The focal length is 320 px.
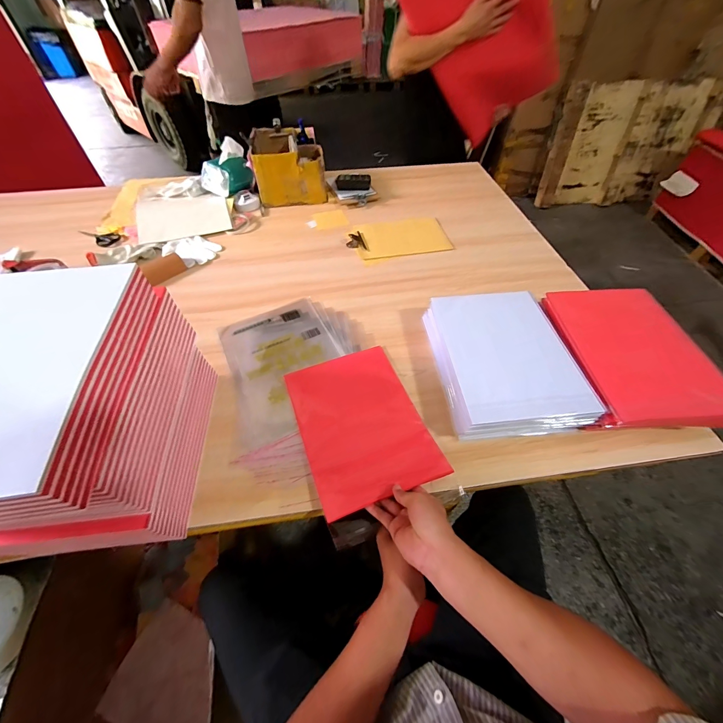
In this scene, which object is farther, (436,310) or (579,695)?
(436,310)

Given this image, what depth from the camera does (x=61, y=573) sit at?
69.9cm

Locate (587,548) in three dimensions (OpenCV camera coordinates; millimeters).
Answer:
(801, 660, 1137)

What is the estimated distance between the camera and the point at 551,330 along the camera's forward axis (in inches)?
24.22

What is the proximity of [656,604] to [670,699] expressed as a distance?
3.662 feet

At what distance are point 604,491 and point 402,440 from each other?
1185 millimetres

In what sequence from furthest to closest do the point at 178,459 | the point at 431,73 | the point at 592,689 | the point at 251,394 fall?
1. the point at 431,73
2. the point at 251,394
3. the point at 178,459
4. the point at 592,689

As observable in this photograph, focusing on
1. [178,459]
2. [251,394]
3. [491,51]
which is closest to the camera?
[178,459]

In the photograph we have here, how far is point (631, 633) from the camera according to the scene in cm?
100.1

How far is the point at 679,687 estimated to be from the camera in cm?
93.4

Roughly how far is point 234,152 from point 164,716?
1.58 m

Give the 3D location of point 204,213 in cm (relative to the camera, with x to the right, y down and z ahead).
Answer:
(-47.8, -45.2, 98.0)

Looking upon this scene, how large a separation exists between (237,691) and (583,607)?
1.07m

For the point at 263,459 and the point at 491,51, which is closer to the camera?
the point at 263,459

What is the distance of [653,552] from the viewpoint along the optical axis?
111.9 centimetres

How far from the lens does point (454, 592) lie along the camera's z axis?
1.174 ft

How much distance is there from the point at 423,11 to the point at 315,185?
2.140 ft

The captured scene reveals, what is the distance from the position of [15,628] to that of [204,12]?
221.9cm

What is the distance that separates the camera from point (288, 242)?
3.050ft

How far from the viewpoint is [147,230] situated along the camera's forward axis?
92.1 cm

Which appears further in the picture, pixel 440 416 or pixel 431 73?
pixel 431 73

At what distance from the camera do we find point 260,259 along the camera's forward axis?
88.2 centimetres

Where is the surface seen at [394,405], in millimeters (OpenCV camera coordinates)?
(62, 83, 605)
